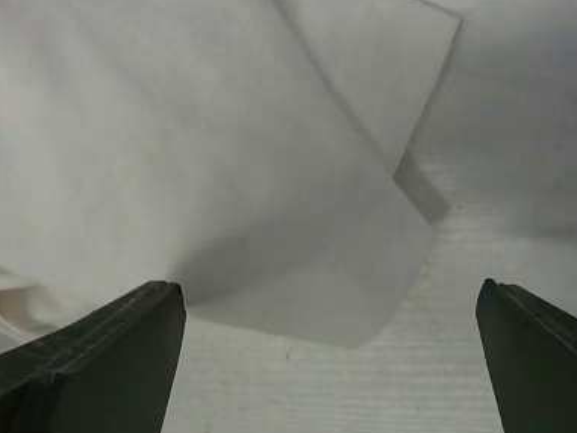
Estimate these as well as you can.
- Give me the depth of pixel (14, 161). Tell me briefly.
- About 15.7 cm.
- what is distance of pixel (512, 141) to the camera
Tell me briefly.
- About 15.3 cm from the camera.
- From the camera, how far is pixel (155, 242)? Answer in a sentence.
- I'd say 16.4 cm.
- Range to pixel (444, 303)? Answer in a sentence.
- I'd estimate 18.2 cm.
